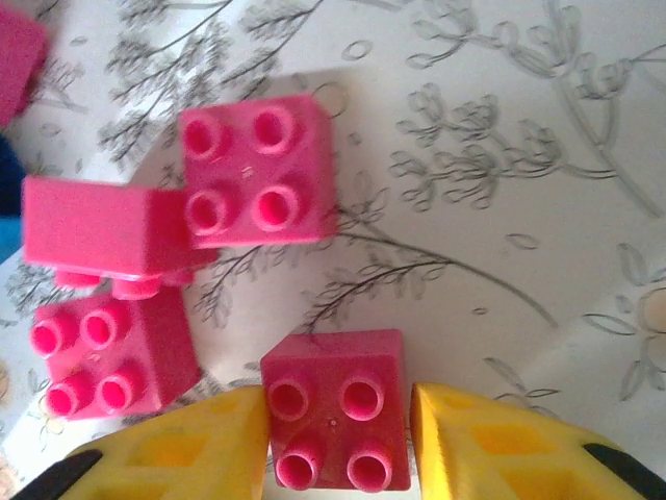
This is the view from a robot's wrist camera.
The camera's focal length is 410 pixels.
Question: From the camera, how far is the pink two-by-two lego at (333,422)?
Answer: 90 millimetres.

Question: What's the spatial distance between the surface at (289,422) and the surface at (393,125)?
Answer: 75 millimetres.

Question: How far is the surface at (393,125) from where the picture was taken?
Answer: 101 millimetres.

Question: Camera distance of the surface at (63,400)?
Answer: 102 millimetres.

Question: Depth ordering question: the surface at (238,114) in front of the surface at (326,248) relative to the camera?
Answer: Yes.

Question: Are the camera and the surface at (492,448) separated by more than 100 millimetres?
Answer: No.

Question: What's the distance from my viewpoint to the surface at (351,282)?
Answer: 106 millimetres.

